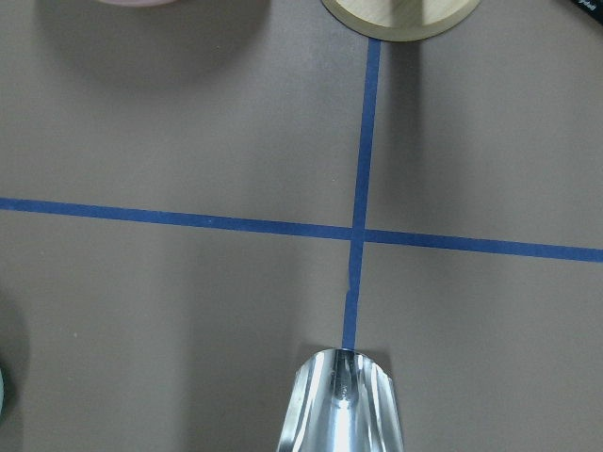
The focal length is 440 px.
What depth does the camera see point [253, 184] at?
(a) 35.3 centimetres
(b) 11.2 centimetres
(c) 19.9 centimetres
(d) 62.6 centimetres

(a)

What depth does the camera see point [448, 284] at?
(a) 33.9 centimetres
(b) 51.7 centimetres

(a)

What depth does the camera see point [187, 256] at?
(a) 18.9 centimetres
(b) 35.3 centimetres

(b)

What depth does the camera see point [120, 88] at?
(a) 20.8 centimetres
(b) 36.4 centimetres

(b)

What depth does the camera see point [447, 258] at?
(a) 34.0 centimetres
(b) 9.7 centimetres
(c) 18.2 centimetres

(a)

